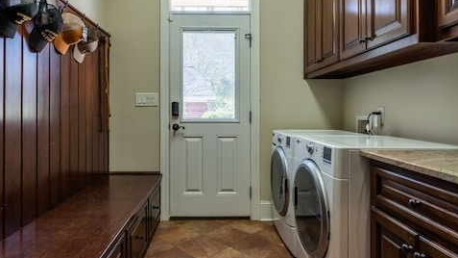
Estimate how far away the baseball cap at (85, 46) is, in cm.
193.0
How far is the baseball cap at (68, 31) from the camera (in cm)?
164.2
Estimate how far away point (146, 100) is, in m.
2.604
